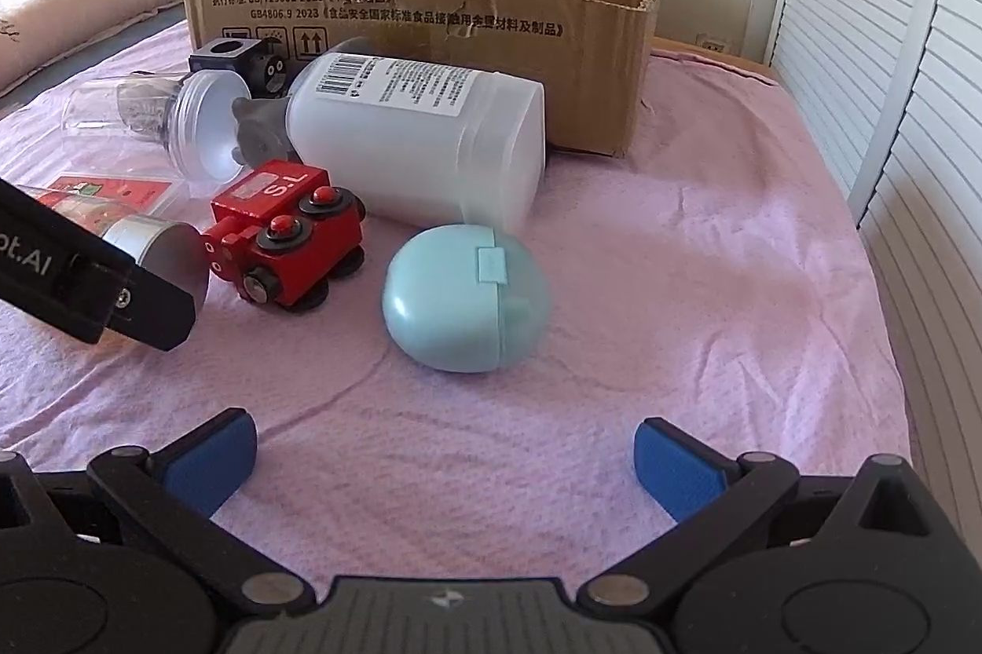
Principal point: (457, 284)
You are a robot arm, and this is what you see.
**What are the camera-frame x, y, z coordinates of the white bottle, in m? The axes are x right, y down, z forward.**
-0.008, -0.048, 0.179

